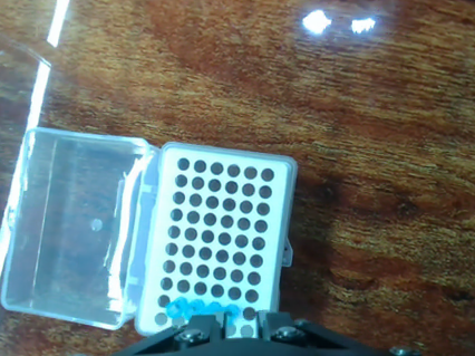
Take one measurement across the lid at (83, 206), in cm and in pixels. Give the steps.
Physical span: about 13.2 cm
Edge pixels: (68, 320), (93, 135)
Span in the image = sqrt((93 - 68)^2 + (320 - 135)^2) = 187 px
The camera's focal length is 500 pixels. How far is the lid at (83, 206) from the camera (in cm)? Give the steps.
Depth = focal length * physical span / span in the image = 500 * 13.2 / 187 = 35.3 cm
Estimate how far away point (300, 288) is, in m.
0.357
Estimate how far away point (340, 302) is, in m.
0.355
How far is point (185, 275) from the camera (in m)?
0.304
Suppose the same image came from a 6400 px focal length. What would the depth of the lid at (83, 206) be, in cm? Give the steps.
Depth = focal length * physical span / span in the image = 6400 * 13.2 / 187 = 451.8 cm
